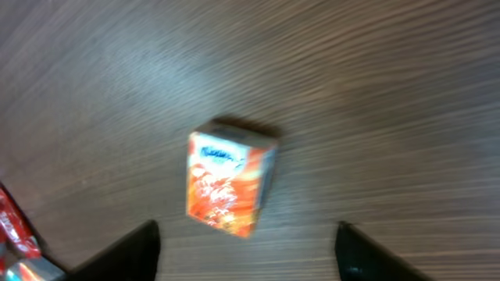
Input: With col = 1 - int(2 * x / width), which index would the red snack bag at (x=16, y=229) get, column 1 or column 0?
Output: column 1
Input: Is the red snack bag at (x=16, y=229) closest to the right or left edge of the photo?
Output: left
